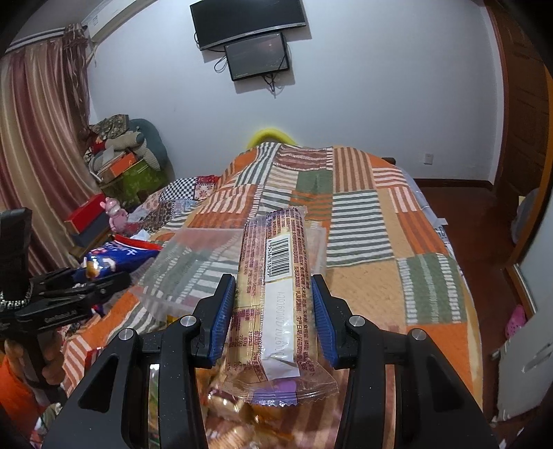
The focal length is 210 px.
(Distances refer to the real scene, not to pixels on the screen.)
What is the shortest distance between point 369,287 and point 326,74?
4.639 ft

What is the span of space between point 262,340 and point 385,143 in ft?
5.469

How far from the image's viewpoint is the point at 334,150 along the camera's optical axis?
28.16 inches

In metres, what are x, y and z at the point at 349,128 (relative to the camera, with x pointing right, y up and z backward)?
(0.564, 0.718, -1.332)

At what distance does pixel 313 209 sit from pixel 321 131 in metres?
1.091

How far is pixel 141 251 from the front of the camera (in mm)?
202

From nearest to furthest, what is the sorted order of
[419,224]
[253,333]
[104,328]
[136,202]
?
1. [253,333]
2. [104,328]
3. [419,224]
4. [136,202]

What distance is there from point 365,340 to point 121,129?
2.099m

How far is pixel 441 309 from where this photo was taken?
193mm

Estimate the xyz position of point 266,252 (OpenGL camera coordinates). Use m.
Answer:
(-0.002, -0.014, -0.125)

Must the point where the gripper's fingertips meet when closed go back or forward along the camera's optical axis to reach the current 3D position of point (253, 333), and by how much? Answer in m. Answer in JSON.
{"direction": "back", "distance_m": 0.039}

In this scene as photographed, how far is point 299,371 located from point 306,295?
3.8 centimetres

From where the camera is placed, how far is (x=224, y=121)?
143.3 centimetres

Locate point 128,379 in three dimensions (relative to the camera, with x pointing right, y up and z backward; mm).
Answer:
(-46, -48, -44)

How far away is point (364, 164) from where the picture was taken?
0.609 meters

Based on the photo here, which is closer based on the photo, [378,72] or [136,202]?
[378,72]

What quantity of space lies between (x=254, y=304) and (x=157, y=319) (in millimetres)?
281

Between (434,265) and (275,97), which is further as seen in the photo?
(275,97)

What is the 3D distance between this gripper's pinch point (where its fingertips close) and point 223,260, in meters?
0.280

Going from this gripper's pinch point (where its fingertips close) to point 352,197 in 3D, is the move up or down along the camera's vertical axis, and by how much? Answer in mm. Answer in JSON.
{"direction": "up", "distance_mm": 122}

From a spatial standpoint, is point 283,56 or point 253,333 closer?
point 253,333

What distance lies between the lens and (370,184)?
0.545m

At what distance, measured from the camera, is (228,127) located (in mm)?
1463

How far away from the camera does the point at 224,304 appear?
0.092 m

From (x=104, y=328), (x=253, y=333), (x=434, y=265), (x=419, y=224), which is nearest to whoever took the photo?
(x=253, y=333)

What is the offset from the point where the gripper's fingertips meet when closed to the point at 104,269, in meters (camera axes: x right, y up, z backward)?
(-0.168, -0.004, -0.035)

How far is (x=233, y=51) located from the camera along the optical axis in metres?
1.023
